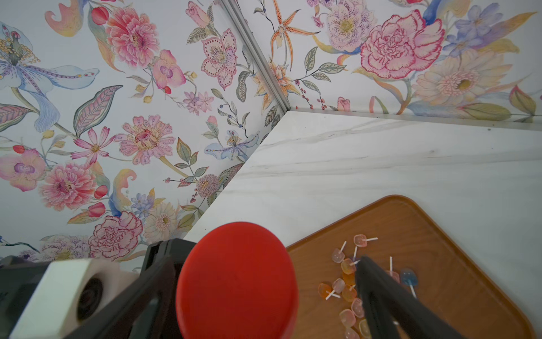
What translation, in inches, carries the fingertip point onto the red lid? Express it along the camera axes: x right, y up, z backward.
(-0.6, -0.5, 0.0)

